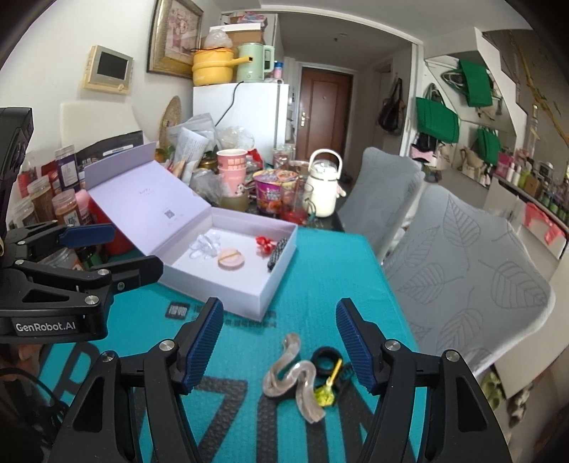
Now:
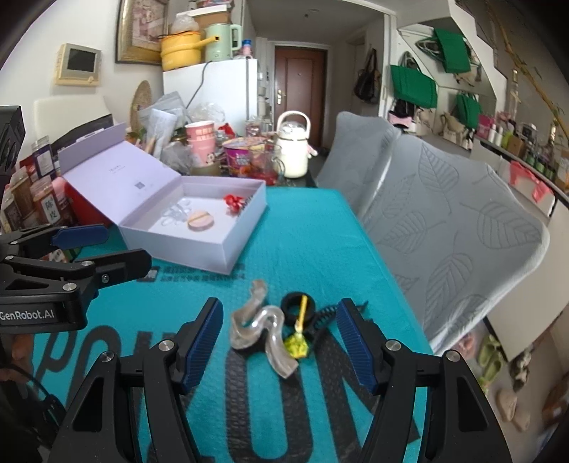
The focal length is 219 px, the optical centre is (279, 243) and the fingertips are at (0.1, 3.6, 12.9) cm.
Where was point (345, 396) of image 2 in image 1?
[360, 439]
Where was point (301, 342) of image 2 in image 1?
[329, 394]
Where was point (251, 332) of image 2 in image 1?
[285, 384]
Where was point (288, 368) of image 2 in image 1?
[315, 415]
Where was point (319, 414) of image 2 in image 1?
[337, 454]
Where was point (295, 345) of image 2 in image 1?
[324, 396]
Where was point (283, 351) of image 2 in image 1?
[313, 400]
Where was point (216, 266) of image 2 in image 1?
[248, 313]
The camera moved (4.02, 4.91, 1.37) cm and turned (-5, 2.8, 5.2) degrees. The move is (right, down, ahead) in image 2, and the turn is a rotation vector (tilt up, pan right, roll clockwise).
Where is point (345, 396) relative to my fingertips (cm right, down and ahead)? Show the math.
In image 1: (360, 439)
Lens distortion: too large to triangulate
Estimated depth ≈ 18.1 cm
Right of the camera ≈ 6.9 cm
Down from the camera ≈ 16.1 cm
Offset = (right, down, depth) − fingertips = (6.9, 16.1, 18.1) − (0.1, 3.6, 12.9) = (6.8, 12.5, 5.2) cm
Is that point where the fingertips would close? no
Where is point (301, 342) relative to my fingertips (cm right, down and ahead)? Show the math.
In image 1: (329, 394)
Lens distortion: too large to triangulate
Estimated depth ≈ 21.4 cm
Right of the camera ≈ 2.3 cm
Down from the camera ≈ 10.4 cm
Offset = (right, down, depth) − fingertips = (2.3, 10.4, 21.4) − (0.1, 3.6, 12.9) = (2.2, 6.8, 8.5) cm
Is that point where the fingertips would close? no
